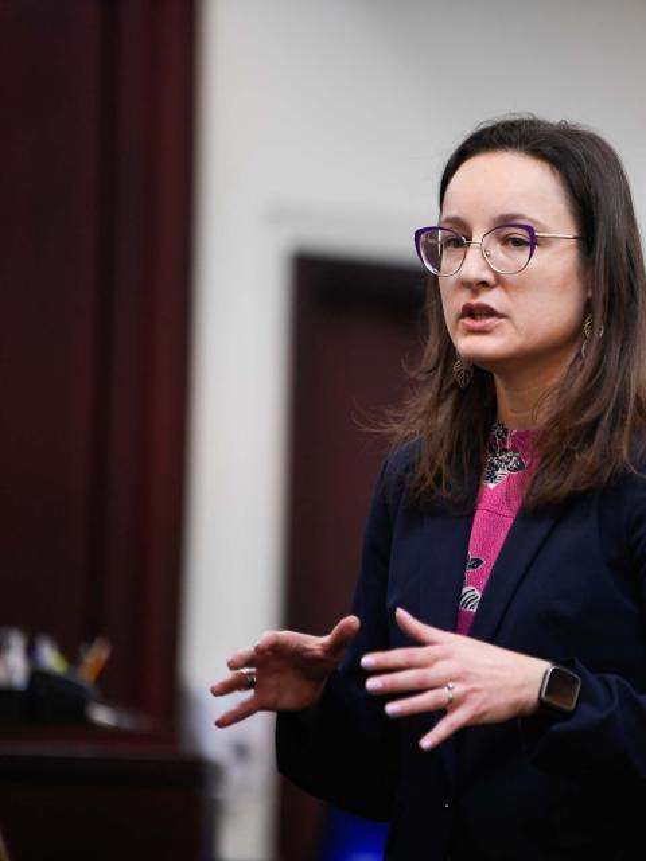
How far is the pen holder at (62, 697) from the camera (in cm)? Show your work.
Opposite edges: (25, 696), (92, 696)
Real size ≈ 6.9 cm
Apparent size = 92 - 25 = 67 px
Focal length ≈ 7190 px
Distance from the camera = focal length · real size / apparent size = 7190 · 6.9 / 67 = 740.5 cm
